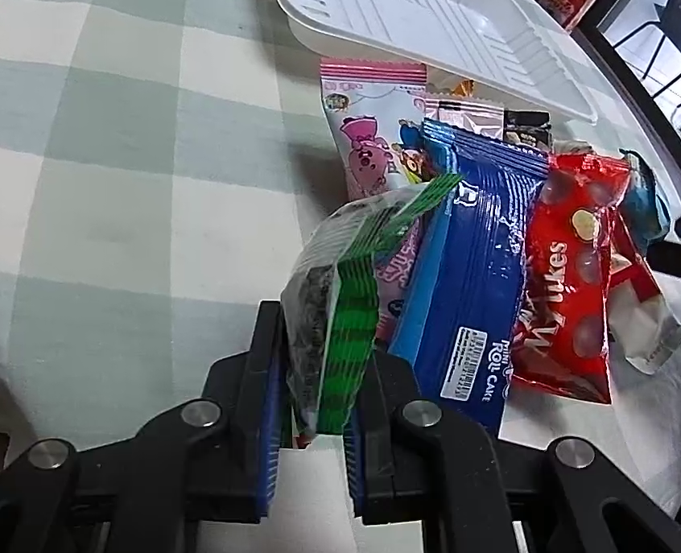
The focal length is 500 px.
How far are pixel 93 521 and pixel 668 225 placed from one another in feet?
0.982

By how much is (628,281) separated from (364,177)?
168 millimetres

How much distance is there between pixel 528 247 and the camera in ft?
0.642

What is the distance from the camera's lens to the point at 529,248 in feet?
0.640

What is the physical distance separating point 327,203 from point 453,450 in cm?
16.0

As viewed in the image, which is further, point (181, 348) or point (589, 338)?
point (589, 338)

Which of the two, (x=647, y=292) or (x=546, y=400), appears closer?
(x=546, y=400)

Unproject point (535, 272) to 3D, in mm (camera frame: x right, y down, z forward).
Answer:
(78, 0, 189)

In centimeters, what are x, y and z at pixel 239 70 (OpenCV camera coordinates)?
(-5.3, -10.7, 24.0)

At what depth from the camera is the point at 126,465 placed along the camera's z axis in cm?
6.7

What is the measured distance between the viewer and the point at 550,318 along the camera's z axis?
0.182 metres

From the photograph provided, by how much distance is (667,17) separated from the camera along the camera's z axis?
214.4cm

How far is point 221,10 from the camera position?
0.260 m

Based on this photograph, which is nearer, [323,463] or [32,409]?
[32,409]

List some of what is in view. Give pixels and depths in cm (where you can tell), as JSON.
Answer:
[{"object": "green-striped clear snack packet", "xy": [342, 295]}, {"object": "red candy bag", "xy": [567, 271], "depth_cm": 18.5}, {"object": "pink cartoon pack", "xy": [366, 134], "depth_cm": 18.9}, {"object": "blue roll-cake pack", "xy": [475, 255], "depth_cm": 17.4}]

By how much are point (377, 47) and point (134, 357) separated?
0.201 m

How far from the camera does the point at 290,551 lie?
0.461ft

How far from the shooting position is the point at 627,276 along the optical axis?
0.242 metres
